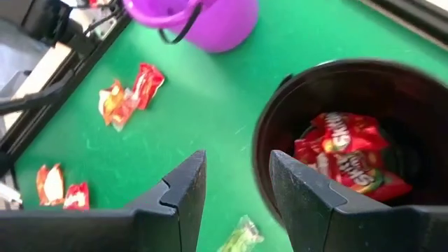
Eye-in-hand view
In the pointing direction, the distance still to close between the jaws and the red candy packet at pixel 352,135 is 0.101 m.
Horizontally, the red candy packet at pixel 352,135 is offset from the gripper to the right.
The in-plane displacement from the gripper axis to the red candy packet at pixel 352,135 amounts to 0.111 m to the right and 0.029 m down.
